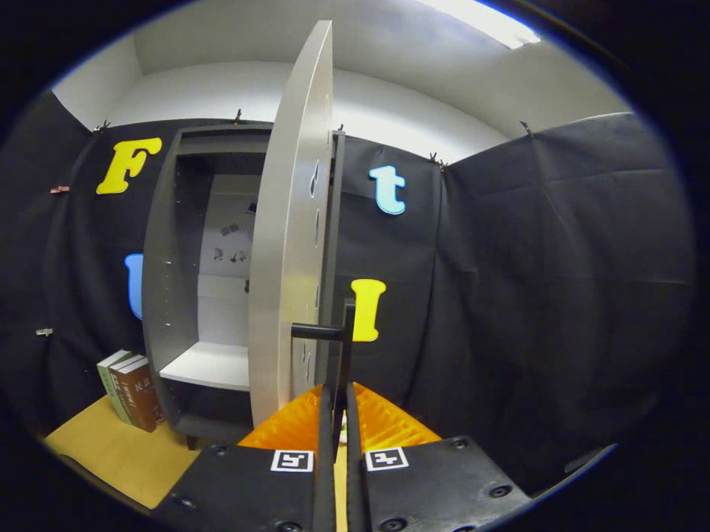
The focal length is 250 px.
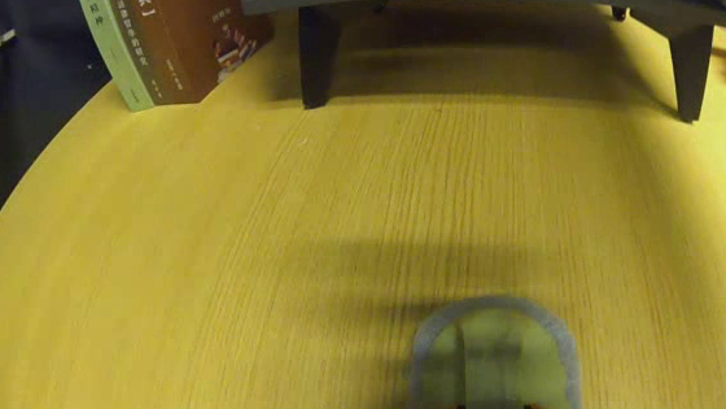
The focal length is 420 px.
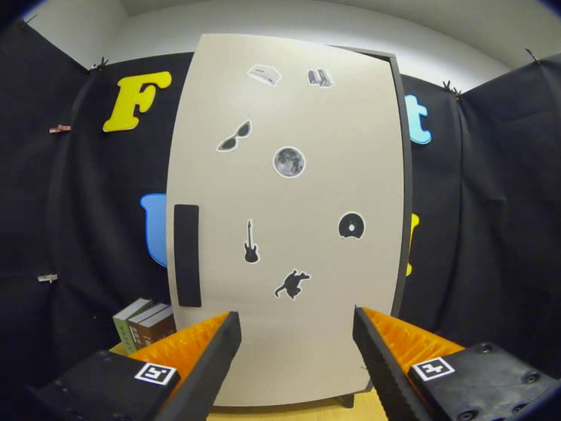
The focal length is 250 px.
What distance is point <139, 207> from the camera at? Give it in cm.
Close to 76.2 centimetres.
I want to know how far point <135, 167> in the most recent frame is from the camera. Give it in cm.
Its depth is about 75.6 centimetres.
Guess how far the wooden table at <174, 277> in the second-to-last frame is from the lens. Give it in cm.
26.3 centimetres or so.
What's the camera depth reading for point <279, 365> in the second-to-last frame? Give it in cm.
I'd say 20.6 centimetres.
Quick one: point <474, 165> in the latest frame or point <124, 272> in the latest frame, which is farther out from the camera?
Point <474, 165> in the latest frame is the farther one.
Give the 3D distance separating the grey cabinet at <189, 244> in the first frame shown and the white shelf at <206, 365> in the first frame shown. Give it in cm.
Just about 35.3 centimetres.
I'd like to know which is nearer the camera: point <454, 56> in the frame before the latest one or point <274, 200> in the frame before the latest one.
That's point <274, 200> in the frame before the latest one.
